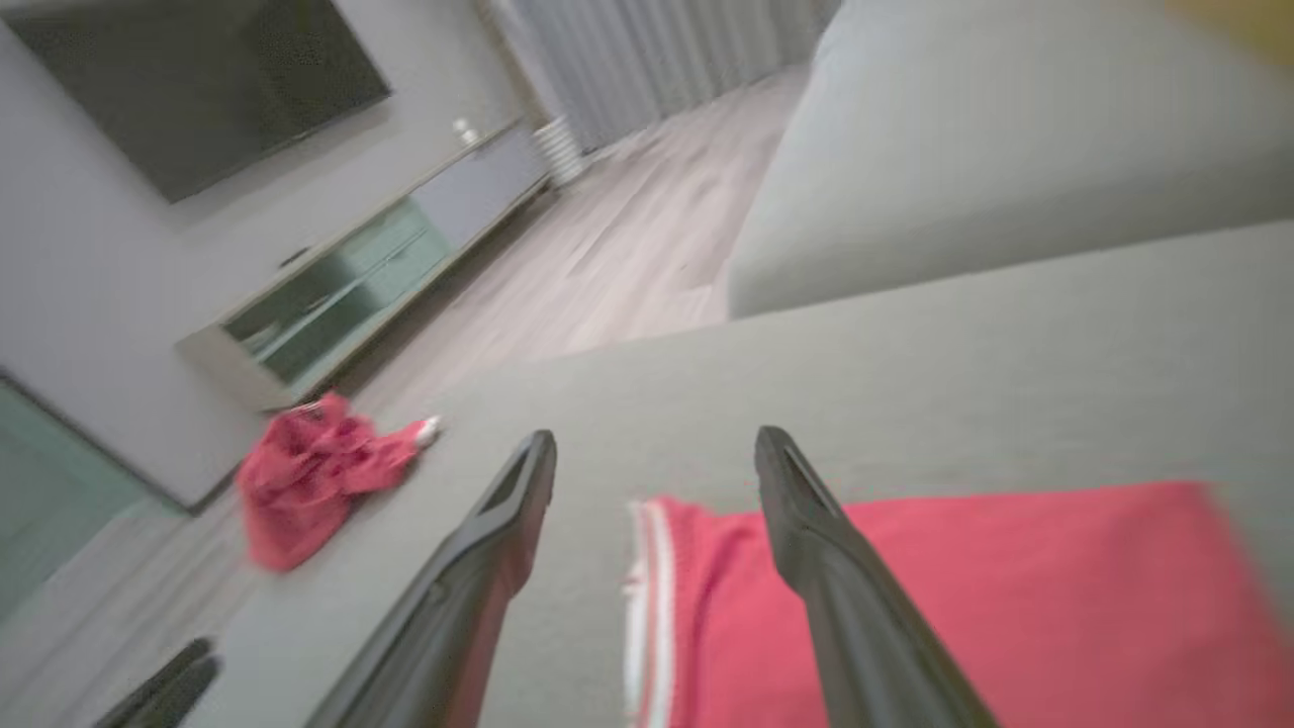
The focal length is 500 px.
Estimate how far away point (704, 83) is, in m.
3.46
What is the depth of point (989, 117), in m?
0.54
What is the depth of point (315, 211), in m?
2.23
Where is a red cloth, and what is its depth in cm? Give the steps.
Position in the image: (320, 458)
Edge pixels: (275, 418), (350, 507)
Span in pixels = √((350 - 275)² + (507 - 418)²) = 116 px
Actual span ≈ 10.7 cm
Distance = focal length · actual span / span in pixels = 500 · 10.7 / 116 = 46.1 cm
